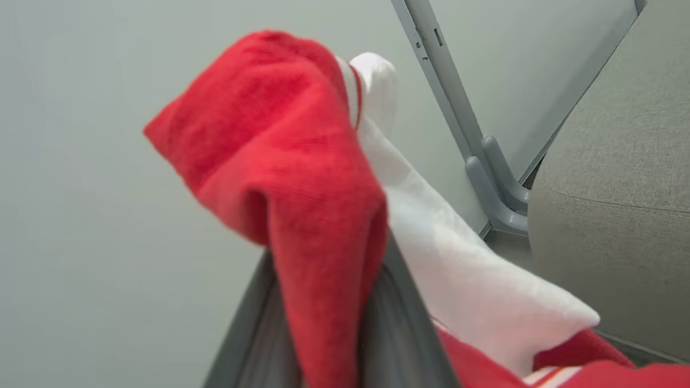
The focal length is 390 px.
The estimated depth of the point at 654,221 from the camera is 41.6 centimeters.
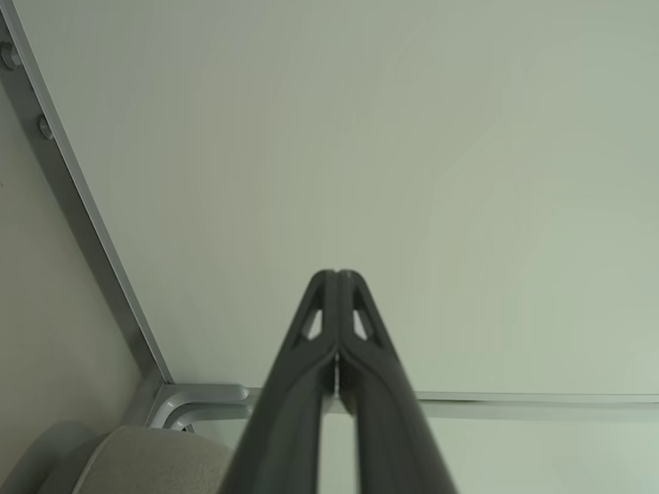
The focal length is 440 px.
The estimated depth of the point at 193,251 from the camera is 69.7 centimeters.
